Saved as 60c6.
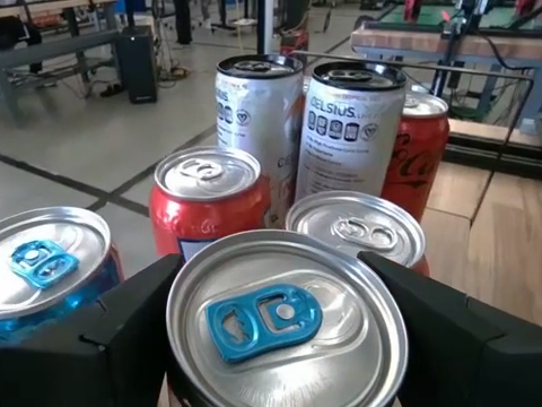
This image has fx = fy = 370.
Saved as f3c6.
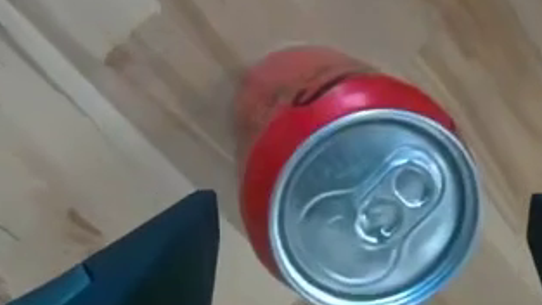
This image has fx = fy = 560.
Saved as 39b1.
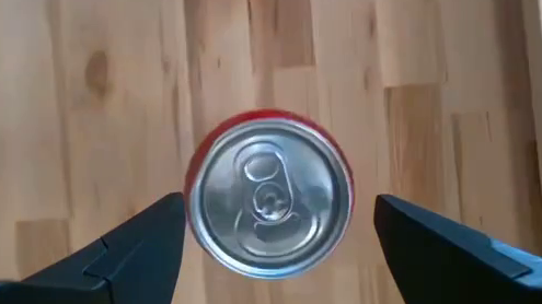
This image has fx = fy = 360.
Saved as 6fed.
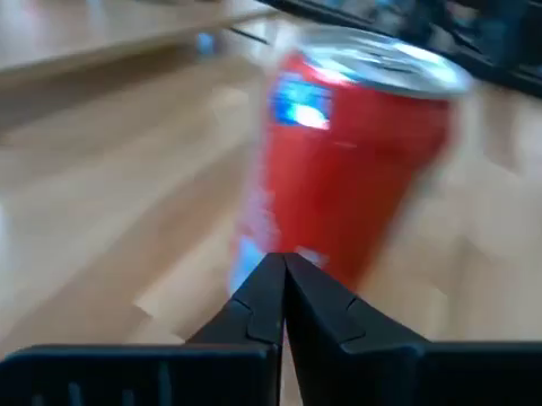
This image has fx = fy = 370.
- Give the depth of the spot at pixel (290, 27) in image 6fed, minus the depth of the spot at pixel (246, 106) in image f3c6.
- 13.8 inches
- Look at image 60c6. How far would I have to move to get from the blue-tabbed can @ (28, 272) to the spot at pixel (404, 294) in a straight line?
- 4.2 inches
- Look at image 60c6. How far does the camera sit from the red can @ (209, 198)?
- 6.7 inches
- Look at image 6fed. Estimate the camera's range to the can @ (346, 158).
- 3.9 inches
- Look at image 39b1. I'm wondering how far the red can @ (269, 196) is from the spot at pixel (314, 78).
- 5.7 inches
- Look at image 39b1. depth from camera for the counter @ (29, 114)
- 9.6 inches
